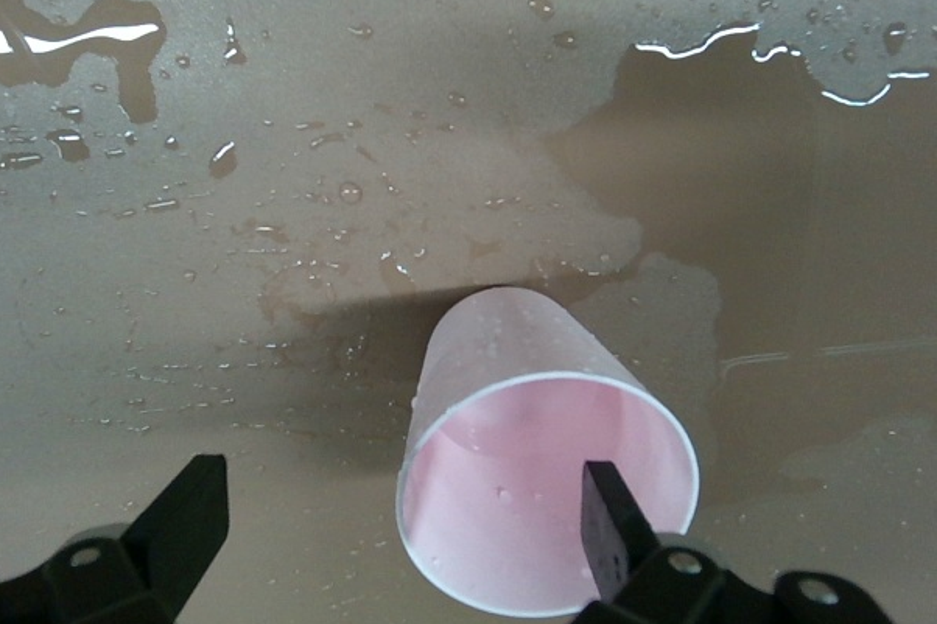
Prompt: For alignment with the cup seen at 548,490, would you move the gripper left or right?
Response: right

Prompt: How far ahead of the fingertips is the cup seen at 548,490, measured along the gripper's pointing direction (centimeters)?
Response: ~3.4 cm

